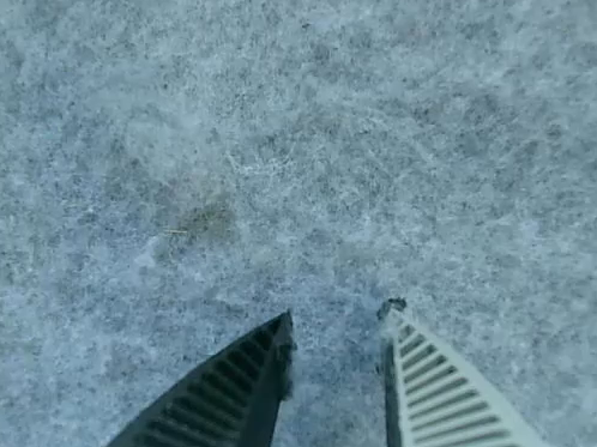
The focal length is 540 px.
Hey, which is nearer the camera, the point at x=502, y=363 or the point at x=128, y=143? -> the point at x=502, y=363
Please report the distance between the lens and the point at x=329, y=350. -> 5.1 inches
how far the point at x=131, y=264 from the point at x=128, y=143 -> 1.3 inches
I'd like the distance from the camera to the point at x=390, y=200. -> 5.2 inches
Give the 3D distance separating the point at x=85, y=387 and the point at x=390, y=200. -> 3.7 inches
